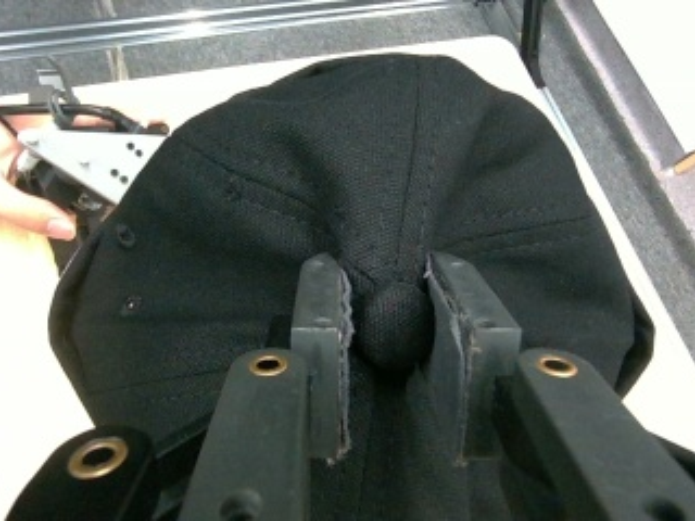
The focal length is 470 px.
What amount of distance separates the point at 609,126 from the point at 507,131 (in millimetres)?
1510

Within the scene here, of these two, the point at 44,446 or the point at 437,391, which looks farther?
the point at 44,446

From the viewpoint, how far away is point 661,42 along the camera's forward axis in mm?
1298

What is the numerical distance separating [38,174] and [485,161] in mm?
306

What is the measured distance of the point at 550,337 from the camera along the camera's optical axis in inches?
4.64

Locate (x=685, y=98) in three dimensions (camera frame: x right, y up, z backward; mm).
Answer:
(922, 442, -1290)

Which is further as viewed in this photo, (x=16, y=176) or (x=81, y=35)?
(x=81, y=35)

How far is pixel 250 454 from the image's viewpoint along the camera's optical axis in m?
0.05

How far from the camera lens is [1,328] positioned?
1.176 feet

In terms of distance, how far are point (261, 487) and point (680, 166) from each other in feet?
5.46

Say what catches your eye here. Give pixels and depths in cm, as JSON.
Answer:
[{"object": "cap", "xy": [339, 163], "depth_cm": 10.4}]

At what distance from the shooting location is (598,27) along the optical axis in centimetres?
144.3

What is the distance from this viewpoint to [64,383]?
35.4 cm

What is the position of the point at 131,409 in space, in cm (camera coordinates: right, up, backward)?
(-5.6, -3.8, -12.0)

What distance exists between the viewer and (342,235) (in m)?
0.10

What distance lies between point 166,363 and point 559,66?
1628 mm

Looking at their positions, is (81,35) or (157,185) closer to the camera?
(157,185)

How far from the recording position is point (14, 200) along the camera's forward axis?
303mm
